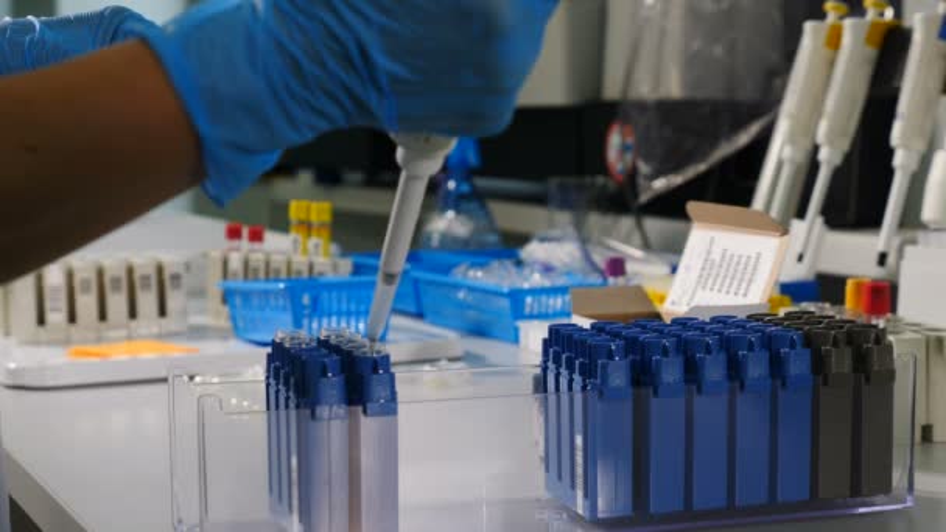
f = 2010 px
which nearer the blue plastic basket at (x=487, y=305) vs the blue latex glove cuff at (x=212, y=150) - The blue latex glove cuff
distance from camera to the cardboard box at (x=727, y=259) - 4.4 ft
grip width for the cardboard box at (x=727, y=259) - 0.3 ft
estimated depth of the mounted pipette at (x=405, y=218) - 3.9 ft
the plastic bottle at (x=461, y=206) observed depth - 7.0 ft
